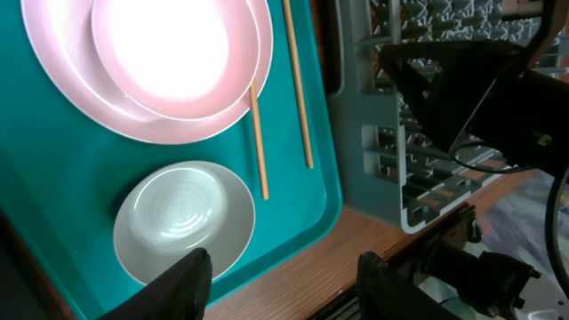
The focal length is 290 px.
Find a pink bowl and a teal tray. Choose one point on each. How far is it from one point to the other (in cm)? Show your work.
Pink bowl: pixel (176, 45), depth ≈ 25.0 cm
Teal tray: pixel (74, 167), depth ≈ 23.6 cm
Gap across the image ≈ 13.2 cm
Depth gap = 25.0 − 23.6 = 1.4 cm
Straight-line distance = √(gap across the image² + depth gap²) = √(13.2² + 1.4²) = 13.3 cm
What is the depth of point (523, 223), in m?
0.854
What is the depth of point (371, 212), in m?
0.361
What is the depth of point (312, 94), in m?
0.335
